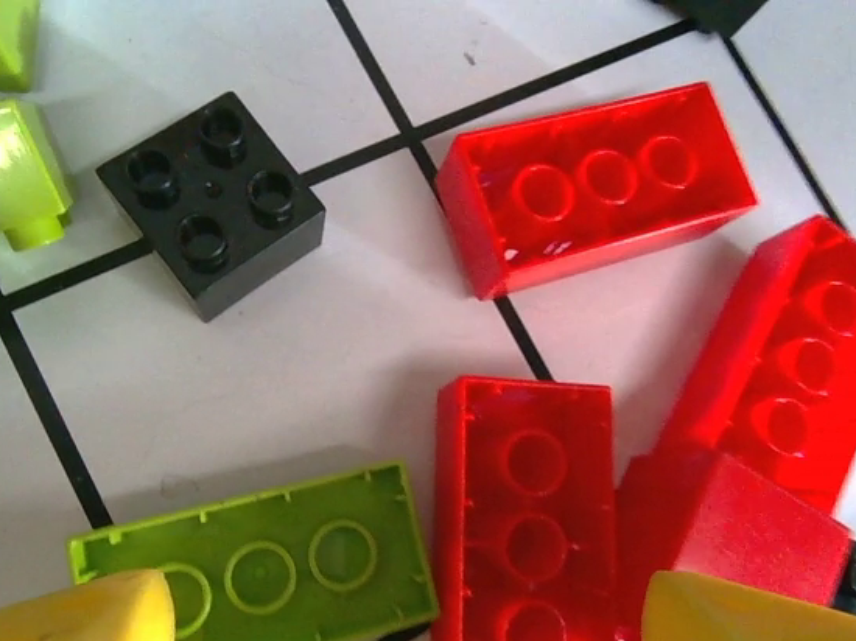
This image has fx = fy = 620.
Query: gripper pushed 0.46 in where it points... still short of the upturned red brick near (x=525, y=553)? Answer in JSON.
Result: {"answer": true}
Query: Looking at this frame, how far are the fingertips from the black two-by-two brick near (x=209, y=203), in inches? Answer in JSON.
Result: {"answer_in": 3.2}
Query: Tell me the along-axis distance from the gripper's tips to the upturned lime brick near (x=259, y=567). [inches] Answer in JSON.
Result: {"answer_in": 0.8}
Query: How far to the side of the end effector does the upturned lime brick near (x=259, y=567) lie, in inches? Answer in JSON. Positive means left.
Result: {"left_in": 1.1}
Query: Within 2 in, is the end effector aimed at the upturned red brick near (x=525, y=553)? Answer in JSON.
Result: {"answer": true}
